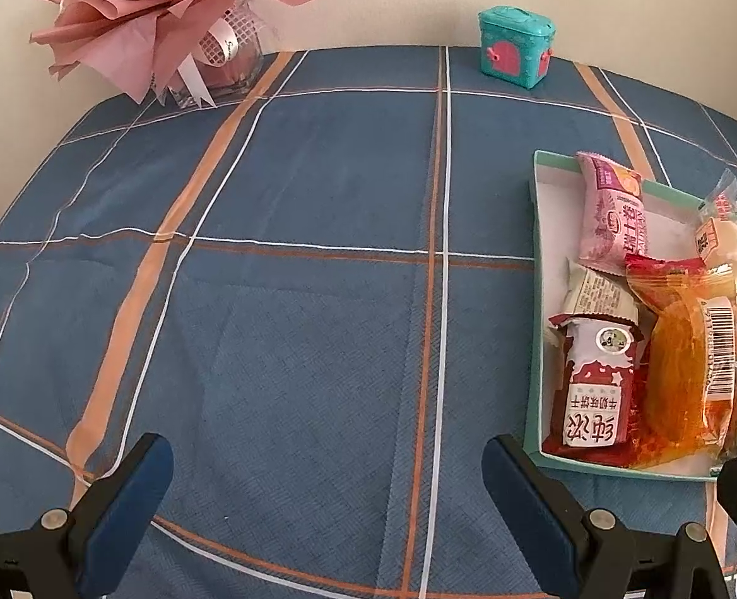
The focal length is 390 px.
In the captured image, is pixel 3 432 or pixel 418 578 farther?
pixel 3 432

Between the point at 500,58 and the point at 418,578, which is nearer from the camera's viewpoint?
the point at 418,578

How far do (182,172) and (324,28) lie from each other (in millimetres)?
320

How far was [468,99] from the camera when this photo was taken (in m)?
0.37

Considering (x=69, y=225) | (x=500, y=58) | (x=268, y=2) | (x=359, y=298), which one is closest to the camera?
(x=359, y=298)

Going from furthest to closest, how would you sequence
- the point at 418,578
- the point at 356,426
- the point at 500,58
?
the point at 500,58
the point at 356,426
the point at 418,578

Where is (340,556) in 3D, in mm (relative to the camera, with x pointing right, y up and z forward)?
(-11, -131, 167)

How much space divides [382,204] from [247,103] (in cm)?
25.6

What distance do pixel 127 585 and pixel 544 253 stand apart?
0.35m

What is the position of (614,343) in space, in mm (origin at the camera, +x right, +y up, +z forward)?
(129, -20, 171)

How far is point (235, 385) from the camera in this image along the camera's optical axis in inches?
8.81

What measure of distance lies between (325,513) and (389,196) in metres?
0.23

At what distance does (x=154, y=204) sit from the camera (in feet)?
1.08

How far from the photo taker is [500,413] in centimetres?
20.3

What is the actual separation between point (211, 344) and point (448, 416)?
158 mm

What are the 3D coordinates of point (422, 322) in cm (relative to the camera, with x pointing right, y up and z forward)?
(3.3, -1.4, 23.8)

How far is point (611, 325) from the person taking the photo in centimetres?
17.5

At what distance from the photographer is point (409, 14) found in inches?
17.19

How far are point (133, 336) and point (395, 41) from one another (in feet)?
1.68

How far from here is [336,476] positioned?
0.628ft

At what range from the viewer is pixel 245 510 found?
0.18m

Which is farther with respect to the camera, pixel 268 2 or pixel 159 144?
pixel 268 2

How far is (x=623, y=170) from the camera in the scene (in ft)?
0.79
